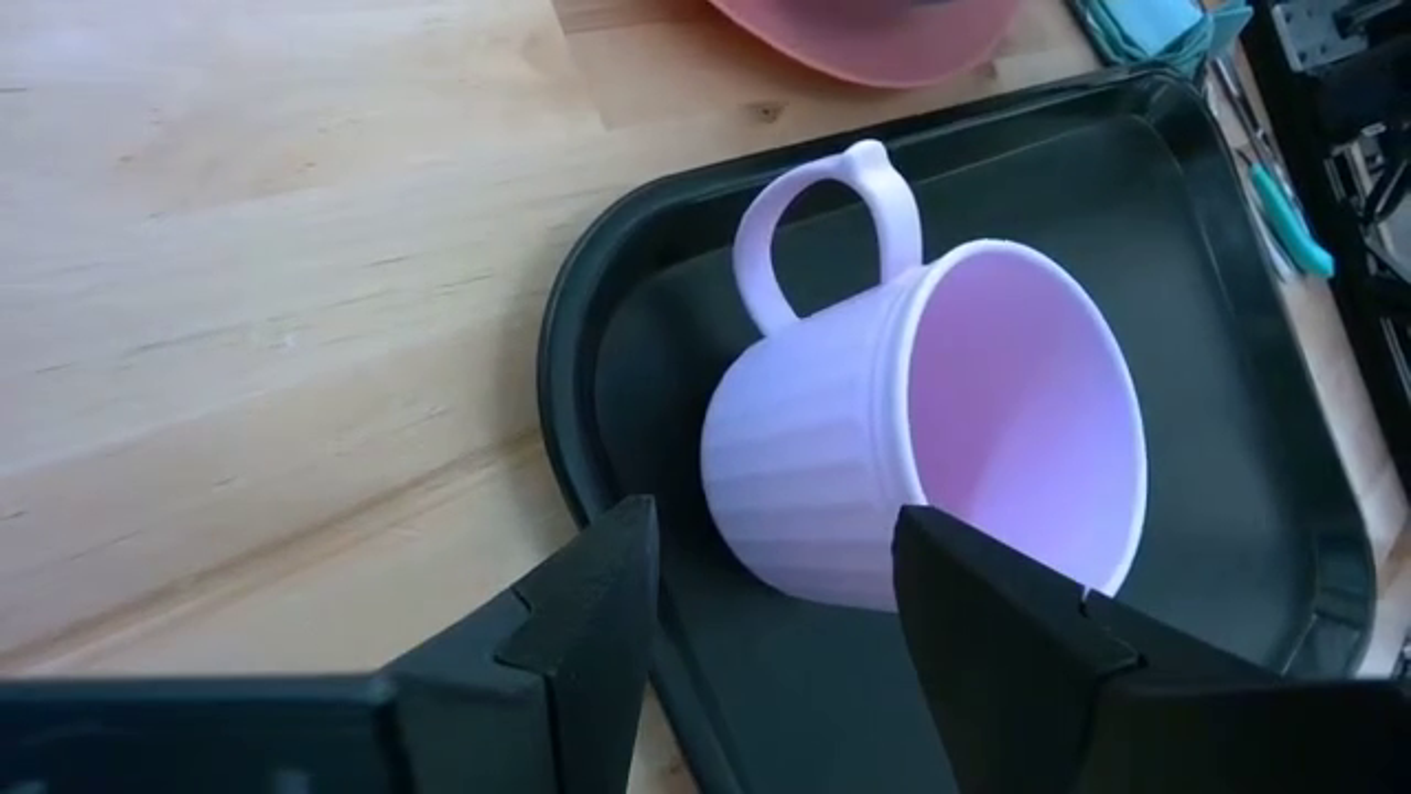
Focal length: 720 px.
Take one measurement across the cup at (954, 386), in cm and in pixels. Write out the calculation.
Physical size: about 10.1 cm
Endpoints: (741, 356), (1138, 413)
Size in the image = sqrt((1138 - 741)^2 + (413 - 356)^2) = 401 px
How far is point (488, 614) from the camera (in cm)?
6.8
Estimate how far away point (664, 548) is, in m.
0.203
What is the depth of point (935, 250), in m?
0.290
